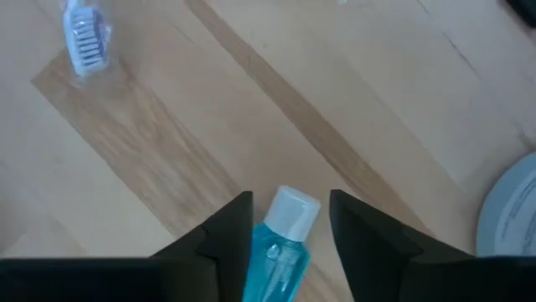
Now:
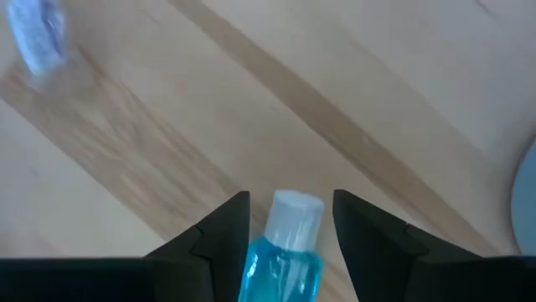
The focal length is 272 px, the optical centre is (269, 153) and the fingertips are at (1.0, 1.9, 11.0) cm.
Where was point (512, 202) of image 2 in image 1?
[477, 224]
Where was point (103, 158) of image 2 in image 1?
[124, 154]
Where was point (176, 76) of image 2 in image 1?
[198, 87]
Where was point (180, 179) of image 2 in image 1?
[191, 179]
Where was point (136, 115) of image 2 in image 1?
[159, 117]
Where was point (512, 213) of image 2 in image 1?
[477, 233]
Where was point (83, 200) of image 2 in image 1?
[100, 191]
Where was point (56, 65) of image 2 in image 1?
[98, 69]
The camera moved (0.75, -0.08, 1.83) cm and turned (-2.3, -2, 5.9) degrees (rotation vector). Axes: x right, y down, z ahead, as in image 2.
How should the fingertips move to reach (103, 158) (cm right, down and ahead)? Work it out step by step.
In image 1: (124, 154)
Lens distortion: small
With the camera's turn undone = (124, 154) rotated by (2.3, 2, -5.9) degrees = (136, 157)
Disparity in x = 136 - 103 = 33 px
Pixels from centre = 136 - 269 = -133 px
Depth = (focal length × move right - pixels from centre × move ahead) / disparity = (272 × 0.75 - (-133) × 1.83) / 33 = (204 - (-243.39)) / 33 = 447.39 / 33 = 13.6 cm
Right of the camera = (x - centre x) × depth / focal length = (103 - 269) × 13.6 / 272 = -8.3 cm
Down from the camera = (y - centre y) × depth / focal length = (158 - 153) × 13.6 / 272 = 0.2 cm
From the fingertips = (right, down, depth) - fingertips = (-8.3, 0.2, 13.6) - (1.0, 1.9, 11.0) = (-9.3, -1.7, 2.6) cm
Would the fingertips close on that exact spot? no
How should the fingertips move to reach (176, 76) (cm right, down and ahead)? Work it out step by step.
In image 1: (198, 87)
Lens distortion: small
With the camera's turn undone = (198, 87) rotated by (2.3, 2, -5.9) degrees = (200, 83)
Disparity in x = 200 - 176 = 24 px
Pixels from centre = 200 - 269 = -69 px
Depth = (focal length × move right - pixels from centre × move ahead) / disparity = (272 × 0.75 - (-69) × 1.83) / 24 = (204 - (-126.27)) / 24 = 330.27 / 24 = 13.8 cm
Right of the camera = (x - centre x) × depth / focal length = (176 - 269) × 13.8 / 272 = -4.7 cm
Down from the camera = (y - centre y) × depth / focal length = (76 - 153) × 13.8 / 272 = -3.9 cm
From the fingertips = (right, down, depth) - fingertips = (-4.7, -3.9, 13.8) - (1.0, 1.9, 11.0) = (-5.7, -5.8, 2.8) cm
Would the fingertips close on that exact spot? no
